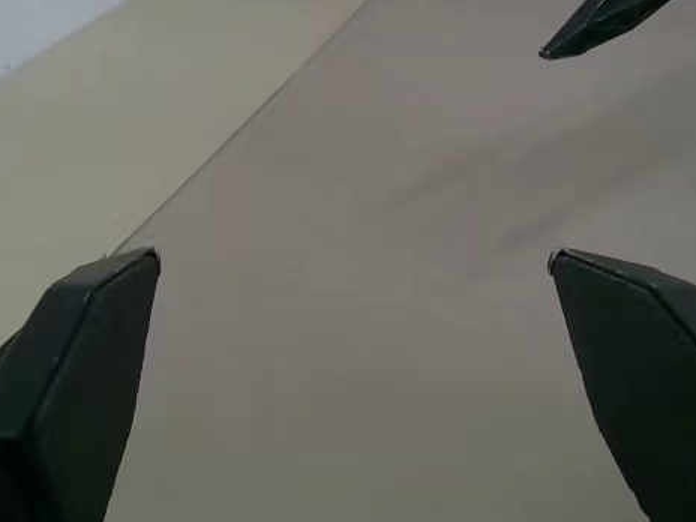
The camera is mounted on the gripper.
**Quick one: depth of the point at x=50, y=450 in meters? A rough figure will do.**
0.06

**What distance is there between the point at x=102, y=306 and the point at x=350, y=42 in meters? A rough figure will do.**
0.61

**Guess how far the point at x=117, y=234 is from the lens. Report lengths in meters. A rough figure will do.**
0.42

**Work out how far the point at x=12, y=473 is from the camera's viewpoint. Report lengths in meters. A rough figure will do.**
0.06

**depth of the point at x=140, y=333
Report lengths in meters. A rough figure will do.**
0.09

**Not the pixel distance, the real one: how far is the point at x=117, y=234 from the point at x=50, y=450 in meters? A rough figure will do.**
0.39

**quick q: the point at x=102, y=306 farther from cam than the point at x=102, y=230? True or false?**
false

